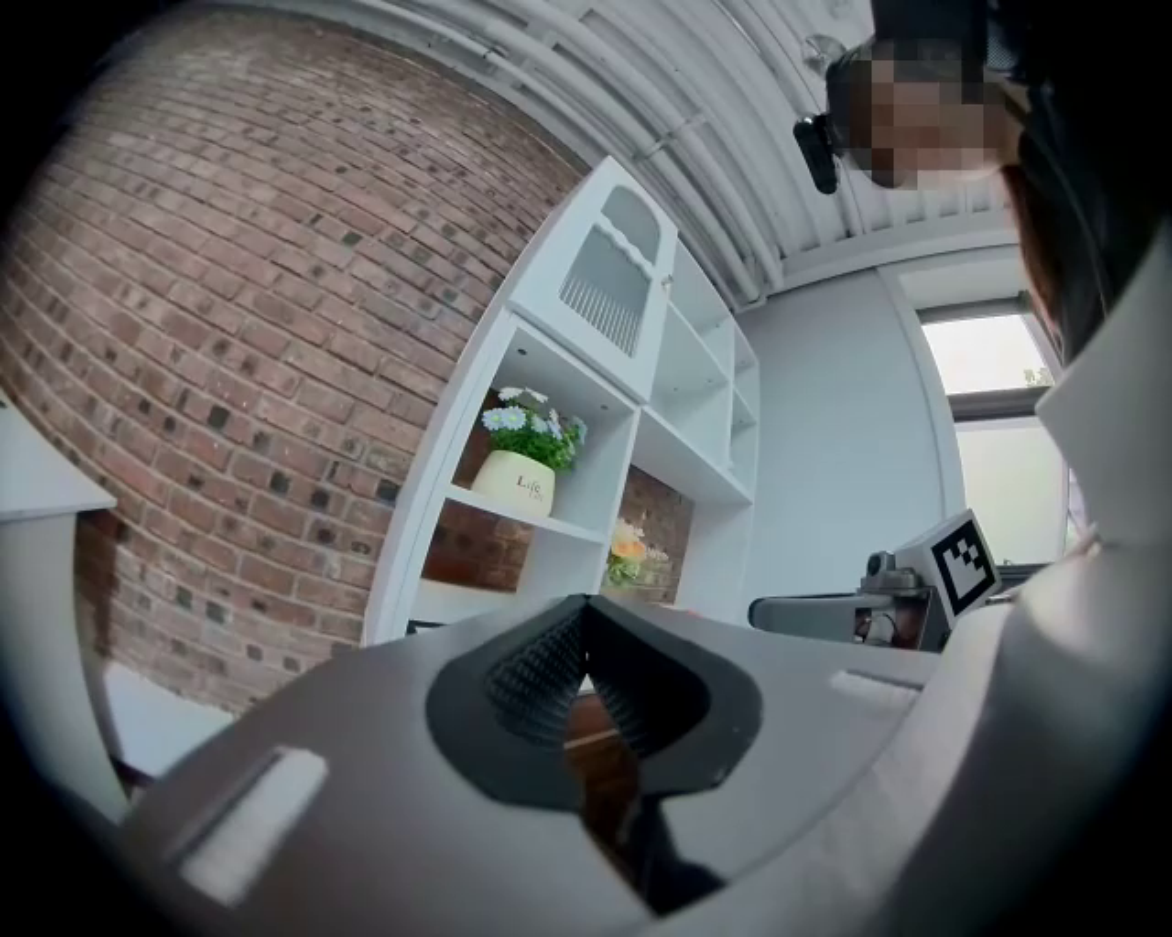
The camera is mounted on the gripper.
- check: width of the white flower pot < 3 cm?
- no
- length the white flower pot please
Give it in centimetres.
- 11.5 cm
